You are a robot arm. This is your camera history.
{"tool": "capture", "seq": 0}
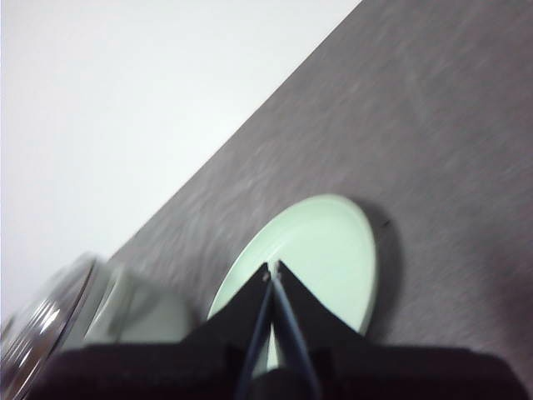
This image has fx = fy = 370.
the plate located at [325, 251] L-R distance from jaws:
Right 4.6 centimeters.
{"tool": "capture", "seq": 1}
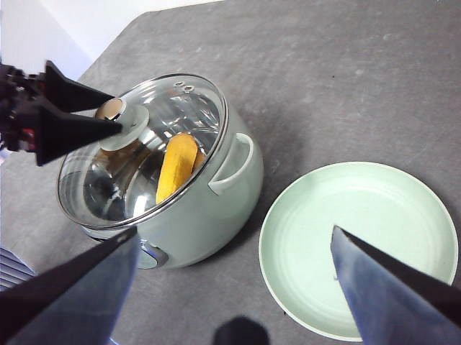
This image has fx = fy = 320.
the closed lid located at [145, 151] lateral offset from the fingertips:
Left 14.5 centimeters.
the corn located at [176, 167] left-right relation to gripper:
Left.
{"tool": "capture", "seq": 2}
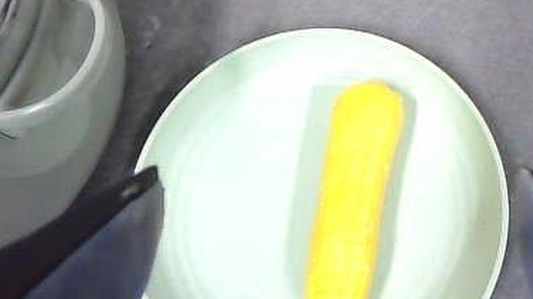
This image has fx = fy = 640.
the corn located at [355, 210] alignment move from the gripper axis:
Right 0.9 centimeters, then down 11.3 centimeters.
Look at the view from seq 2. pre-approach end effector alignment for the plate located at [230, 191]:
Left 6.1 centimeters, then down 12.9 centimeters.
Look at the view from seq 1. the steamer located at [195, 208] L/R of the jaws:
Left.
